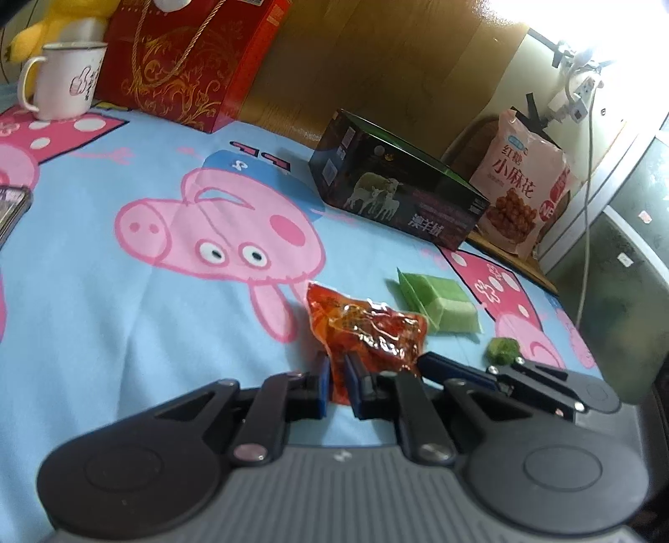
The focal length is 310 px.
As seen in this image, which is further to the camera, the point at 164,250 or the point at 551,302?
the point at 551,302

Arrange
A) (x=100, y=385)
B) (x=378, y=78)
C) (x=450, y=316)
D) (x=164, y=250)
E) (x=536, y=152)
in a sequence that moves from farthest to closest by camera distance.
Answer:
(x=536, y=152), (x=378, y=78), (x=450, y=316), (x=164, y=250), (x=100, y=385)

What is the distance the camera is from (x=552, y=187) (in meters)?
0.464

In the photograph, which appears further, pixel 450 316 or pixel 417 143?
pixel 417 143

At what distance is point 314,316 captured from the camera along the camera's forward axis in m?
0.160

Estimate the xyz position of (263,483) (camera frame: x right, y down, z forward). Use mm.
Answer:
(-15, 38, 51)

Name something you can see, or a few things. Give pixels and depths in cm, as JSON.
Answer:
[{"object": "cartoon-pig cloth", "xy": [126, 293], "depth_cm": 12.9}, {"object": "red foil snack packet", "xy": [368, 330], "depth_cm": 15.9}]

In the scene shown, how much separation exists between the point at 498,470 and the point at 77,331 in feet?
0.530

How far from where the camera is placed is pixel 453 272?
0.336m

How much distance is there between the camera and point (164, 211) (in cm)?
18.1

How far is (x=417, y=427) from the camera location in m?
0.070

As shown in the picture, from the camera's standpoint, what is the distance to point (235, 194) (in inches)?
9.32

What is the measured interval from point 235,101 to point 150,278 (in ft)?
0.980

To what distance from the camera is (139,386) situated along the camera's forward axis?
106 mm

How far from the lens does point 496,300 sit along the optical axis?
348mm

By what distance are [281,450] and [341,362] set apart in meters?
0.082

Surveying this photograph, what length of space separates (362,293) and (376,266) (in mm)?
44

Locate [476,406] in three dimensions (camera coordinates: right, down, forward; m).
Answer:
(0.038, 0.034, 0.078)
